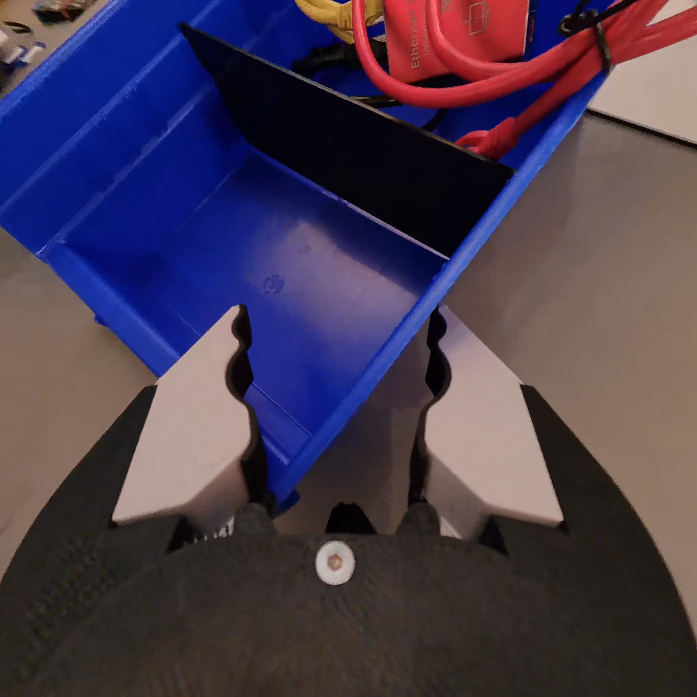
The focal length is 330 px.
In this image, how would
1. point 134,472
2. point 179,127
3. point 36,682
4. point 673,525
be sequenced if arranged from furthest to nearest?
point 179,127 → point 673,525 → point 134,472 → point 36,682

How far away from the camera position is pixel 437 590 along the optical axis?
48 mm

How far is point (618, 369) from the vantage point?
16.7 centimetres

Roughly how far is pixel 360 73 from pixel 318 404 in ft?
0.796

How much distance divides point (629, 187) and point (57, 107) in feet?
1.012

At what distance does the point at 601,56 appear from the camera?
3.70 inches

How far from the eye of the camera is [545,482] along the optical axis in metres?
0.067

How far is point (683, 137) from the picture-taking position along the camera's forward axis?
0.620 feet

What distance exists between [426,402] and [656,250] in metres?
0.147

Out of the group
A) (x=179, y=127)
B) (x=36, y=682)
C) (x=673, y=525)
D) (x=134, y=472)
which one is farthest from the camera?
(x=179, y=127)

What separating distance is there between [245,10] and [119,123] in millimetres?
102

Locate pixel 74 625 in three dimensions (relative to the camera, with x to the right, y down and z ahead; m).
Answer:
(-0.039, 0.039, 0.046)

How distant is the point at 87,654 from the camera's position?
0.135ft

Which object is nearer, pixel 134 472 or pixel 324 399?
pixel 134 472

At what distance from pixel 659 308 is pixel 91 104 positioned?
310mm

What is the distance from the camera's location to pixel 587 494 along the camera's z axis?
66 mm

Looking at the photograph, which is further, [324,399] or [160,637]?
[324,399]

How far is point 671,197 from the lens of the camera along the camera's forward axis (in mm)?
185

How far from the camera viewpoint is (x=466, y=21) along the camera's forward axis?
0.124 metres

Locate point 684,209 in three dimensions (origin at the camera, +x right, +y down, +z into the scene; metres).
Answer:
(0.182, -0.076, 0.182)

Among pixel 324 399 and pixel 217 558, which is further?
pixel 324 399

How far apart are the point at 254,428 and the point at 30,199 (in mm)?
195

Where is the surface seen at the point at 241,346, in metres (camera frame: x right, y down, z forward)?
(-0.034, -0.001, 0.102)
